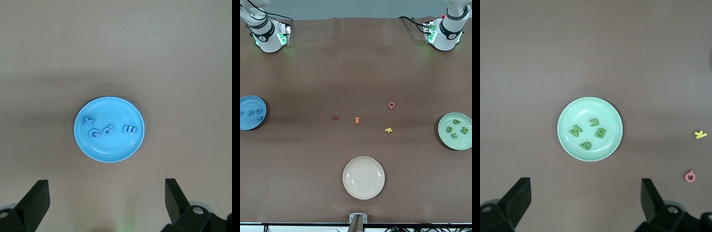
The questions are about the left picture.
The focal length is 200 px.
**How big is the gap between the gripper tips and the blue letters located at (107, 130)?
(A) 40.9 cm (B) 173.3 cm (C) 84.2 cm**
(A) 40.9 cm

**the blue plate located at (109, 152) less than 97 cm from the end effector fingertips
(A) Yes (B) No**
(A) Yes

